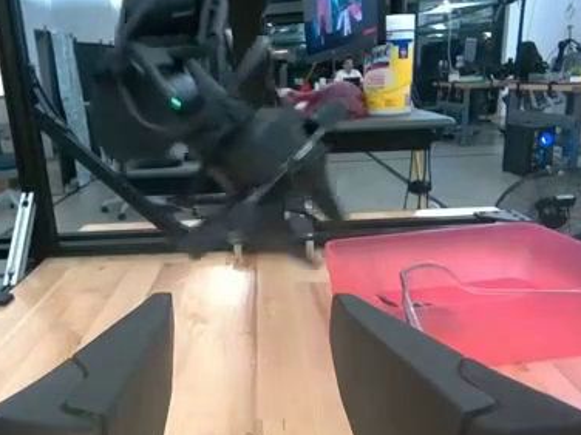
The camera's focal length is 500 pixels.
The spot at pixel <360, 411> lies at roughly 9 cm from the camera.
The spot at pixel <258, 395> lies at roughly 41 cm from the camera.
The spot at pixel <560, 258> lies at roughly 60 cm from the camera.
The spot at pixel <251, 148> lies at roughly 36 cm from the camera.
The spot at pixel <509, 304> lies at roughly 44 cm from the camera.
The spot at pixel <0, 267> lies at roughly 77 cm from the camera.
